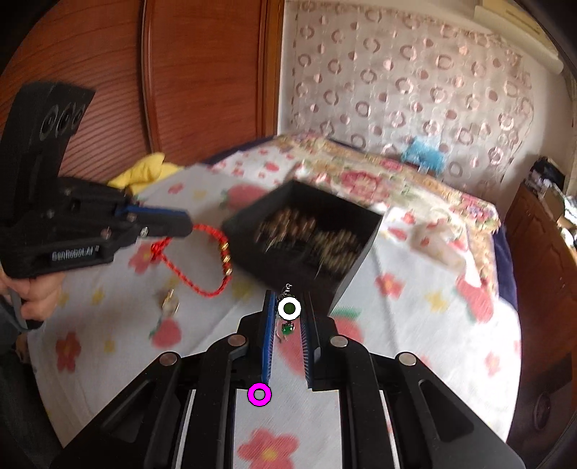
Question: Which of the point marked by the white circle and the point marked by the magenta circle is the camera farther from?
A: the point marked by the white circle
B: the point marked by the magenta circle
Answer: B

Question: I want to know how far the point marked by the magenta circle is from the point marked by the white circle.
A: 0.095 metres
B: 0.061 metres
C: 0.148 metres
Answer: A

